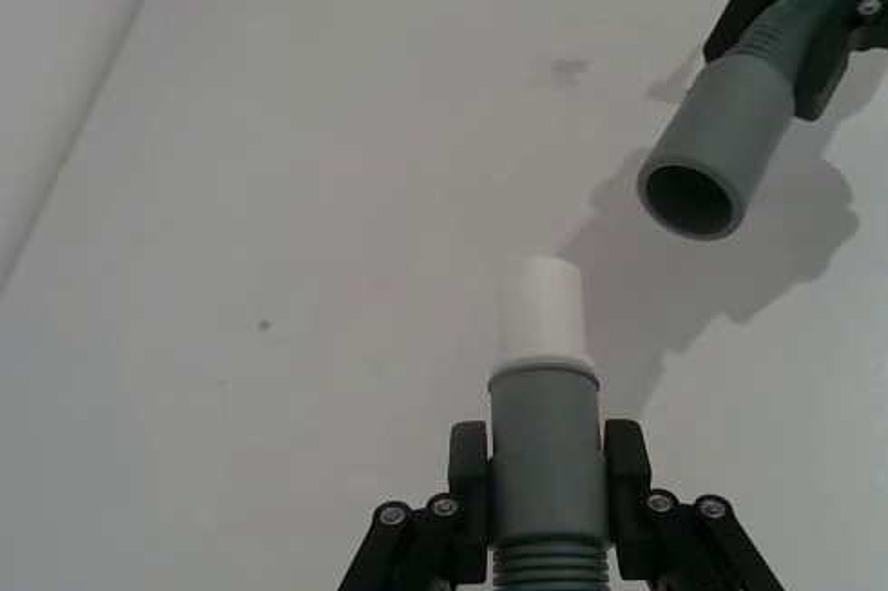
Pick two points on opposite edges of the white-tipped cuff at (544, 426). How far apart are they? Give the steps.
Actual span ≈ 2.2 cm
Endpoints: (491, 428), (600, 424)
Span in pixels = √((600 − 491)² + (428 − 424)²) = 109 px
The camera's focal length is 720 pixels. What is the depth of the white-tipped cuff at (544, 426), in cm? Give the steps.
Distance = focal length × actual span ÷ span in pixels = 720 × 2.2 ÷ 109 = 14.5 cm
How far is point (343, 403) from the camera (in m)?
0.256
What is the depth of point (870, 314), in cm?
24.6
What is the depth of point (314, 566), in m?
0.224
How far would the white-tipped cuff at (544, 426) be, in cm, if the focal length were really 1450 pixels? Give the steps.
Distance = focal length × actual span ÷ span in pixels = 1450 × 2.2 ÷ 109 = 29.3 cm
